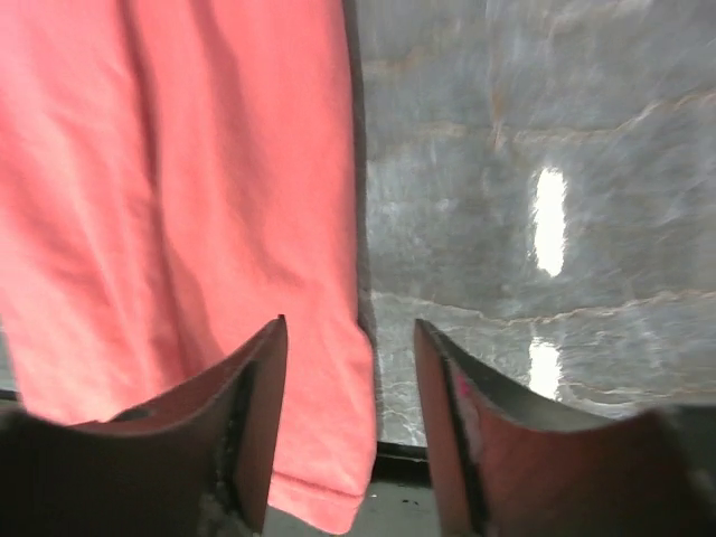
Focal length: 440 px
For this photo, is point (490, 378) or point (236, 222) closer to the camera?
Pretty sure it's point (490, 378).
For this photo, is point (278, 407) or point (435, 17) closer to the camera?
Pretty sure it's point (278, 407).
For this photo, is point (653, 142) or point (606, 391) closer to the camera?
Pretty sure it's point (653, 142).
